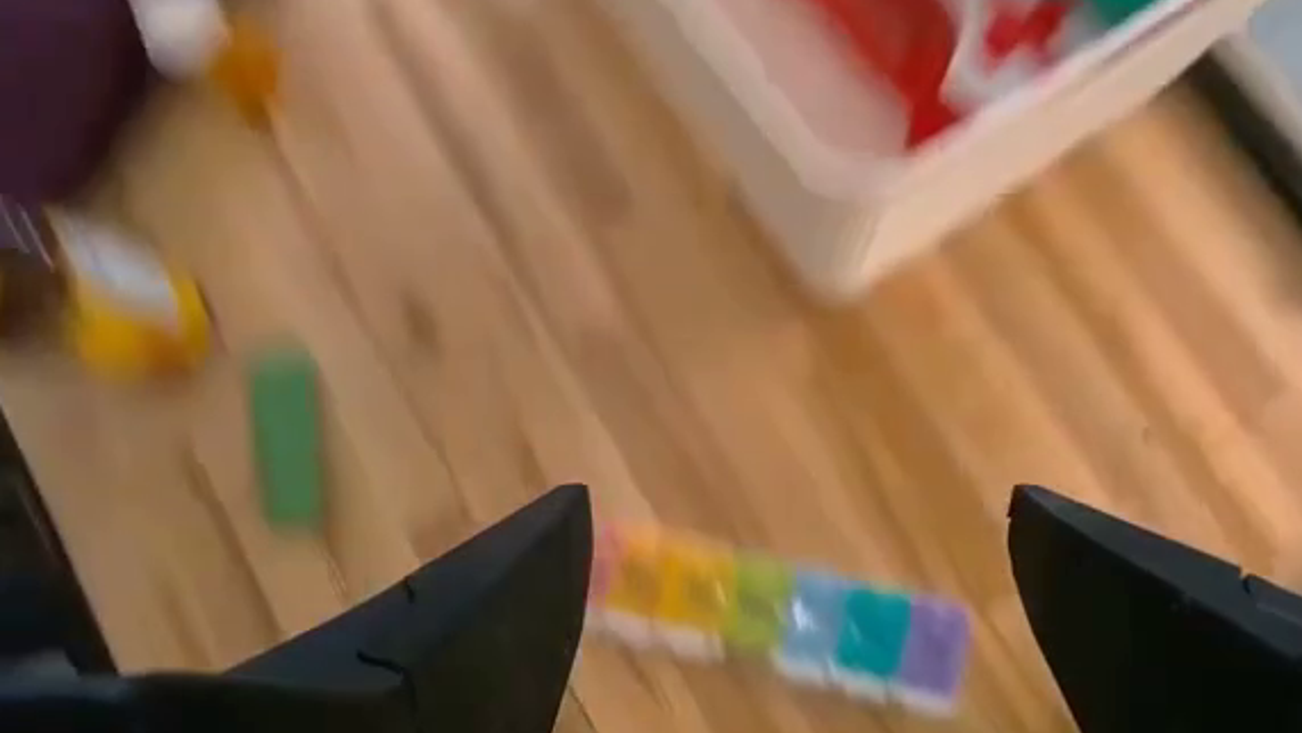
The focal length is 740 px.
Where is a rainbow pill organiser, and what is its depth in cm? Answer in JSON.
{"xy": [699, 599], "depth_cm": 41.8}
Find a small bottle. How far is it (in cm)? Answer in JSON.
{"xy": [87, 283], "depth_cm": 37.6}
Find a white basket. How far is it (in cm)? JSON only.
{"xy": [856, 203], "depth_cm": 24.2}
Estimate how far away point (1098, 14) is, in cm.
35.6
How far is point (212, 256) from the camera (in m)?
0.466
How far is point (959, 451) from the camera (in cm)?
42.3
